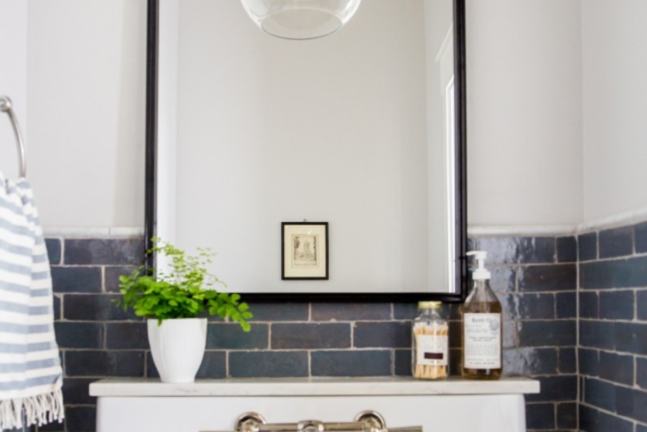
what depth is the white ceramic vase at
(Unit: meters) 1.68 m
How far back from the lens is the soap pump in meters? 1.73 m
What's the distance to the spot at (555, 249) from the camera position in meters? 1.83 m
